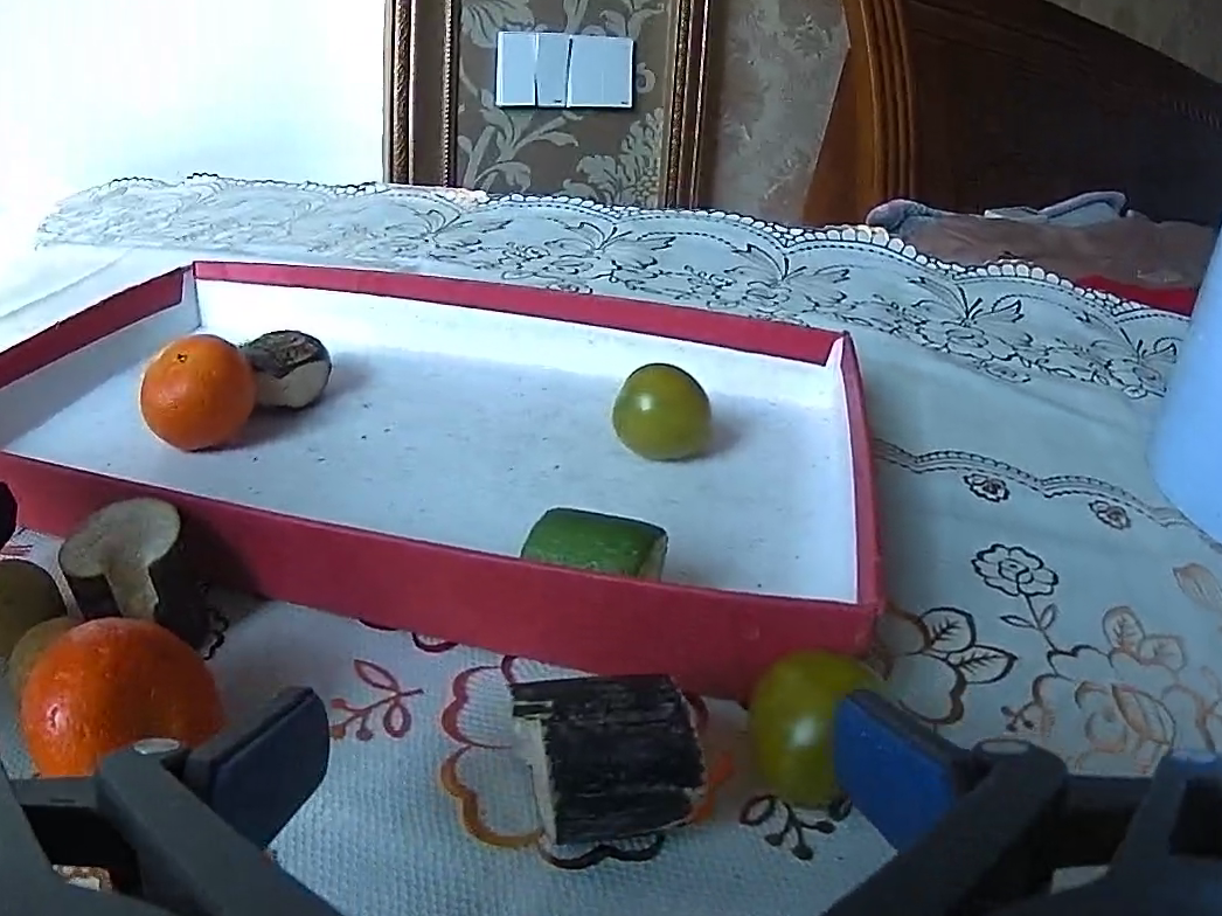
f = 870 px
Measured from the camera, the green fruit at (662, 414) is 291 millimetres away.
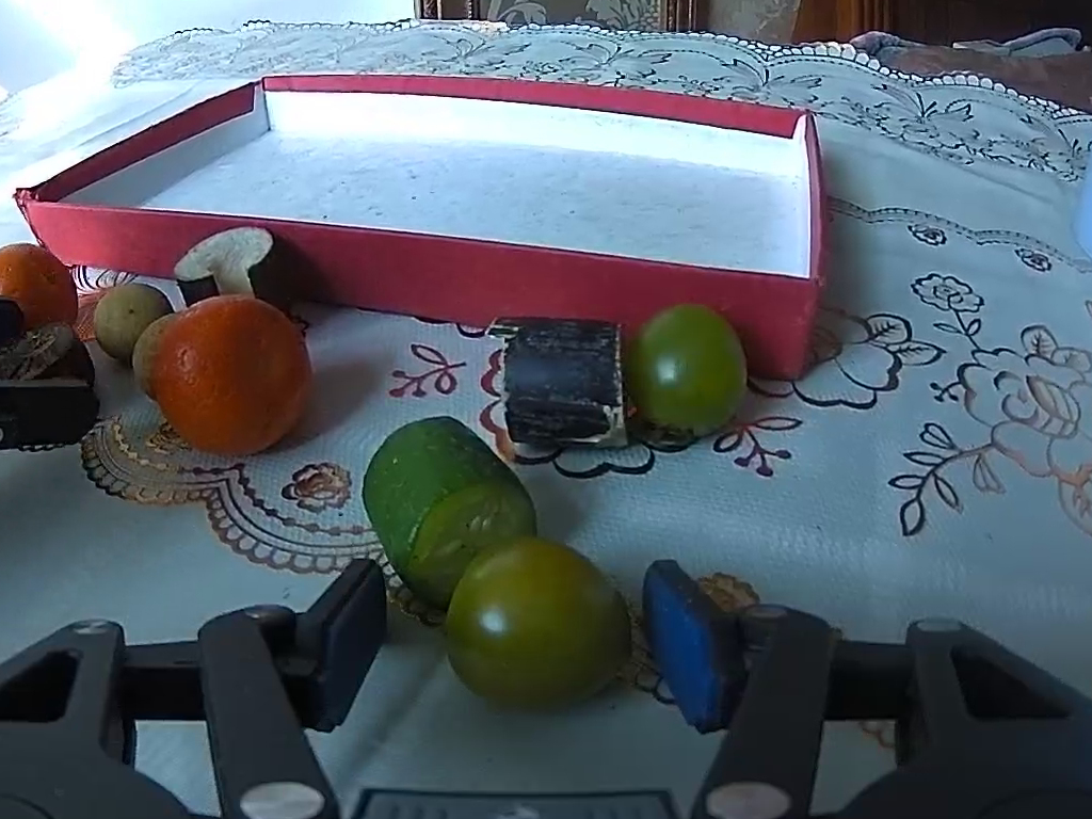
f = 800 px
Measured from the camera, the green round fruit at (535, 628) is 135 millimetres away.
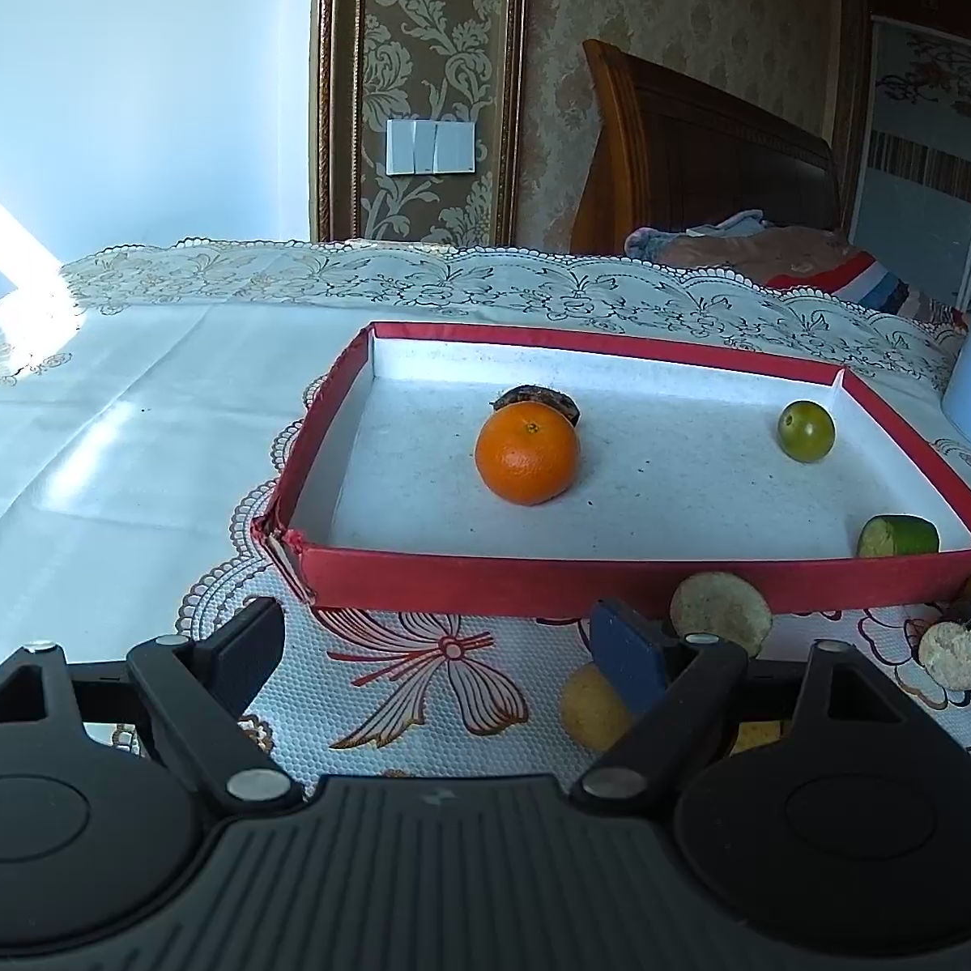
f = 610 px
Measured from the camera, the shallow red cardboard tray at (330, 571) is 184 millimetres away.
